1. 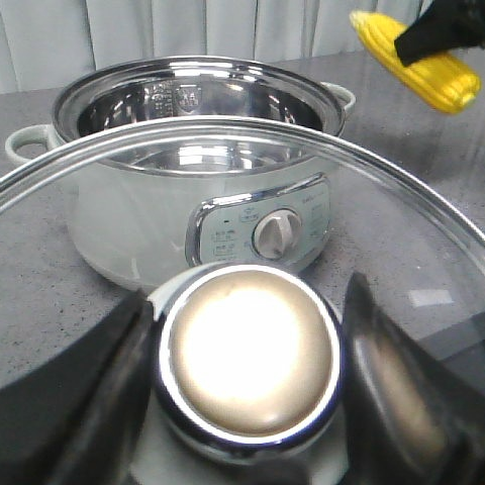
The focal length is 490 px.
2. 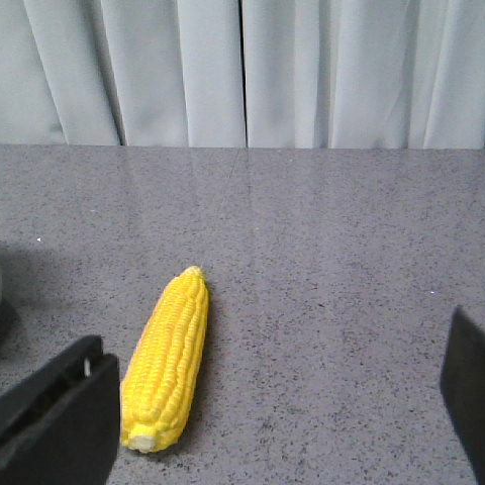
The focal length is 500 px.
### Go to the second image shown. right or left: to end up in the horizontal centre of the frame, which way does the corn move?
right

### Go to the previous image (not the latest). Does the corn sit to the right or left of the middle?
right

